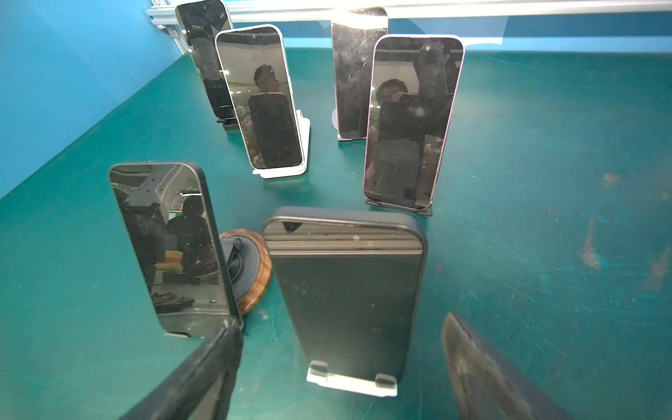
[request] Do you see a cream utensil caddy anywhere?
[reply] no
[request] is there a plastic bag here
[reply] no
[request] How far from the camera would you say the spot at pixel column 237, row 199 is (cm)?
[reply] That's 31.7 cm.
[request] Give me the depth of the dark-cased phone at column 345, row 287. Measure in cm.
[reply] Roughly 11.9 cm from the viewpoint.
